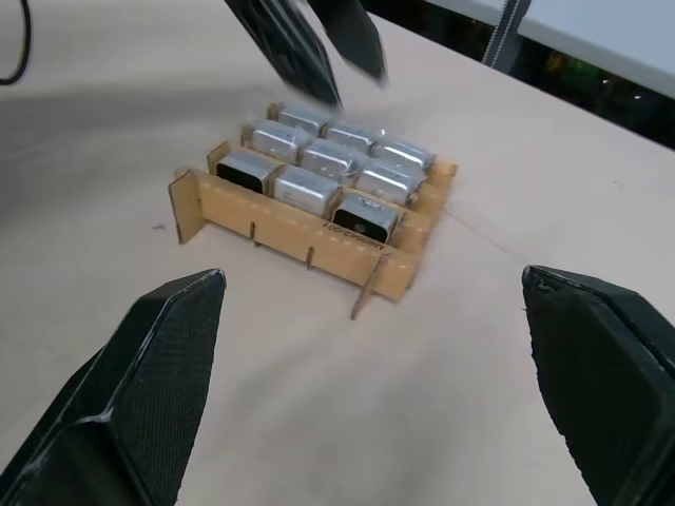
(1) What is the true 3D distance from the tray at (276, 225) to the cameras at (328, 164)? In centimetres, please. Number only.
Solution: 6.6
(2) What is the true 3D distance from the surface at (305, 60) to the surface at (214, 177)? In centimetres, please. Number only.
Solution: 13.8
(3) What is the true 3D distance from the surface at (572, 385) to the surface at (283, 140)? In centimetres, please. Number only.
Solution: 29.1
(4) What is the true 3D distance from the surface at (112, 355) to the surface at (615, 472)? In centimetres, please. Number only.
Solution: 8.0
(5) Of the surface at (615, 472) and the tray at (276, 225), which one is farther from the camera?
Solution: tray at (276, 225)
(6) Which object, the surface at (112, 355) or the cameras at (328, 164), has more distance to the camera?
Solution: cameras at (328, 164)
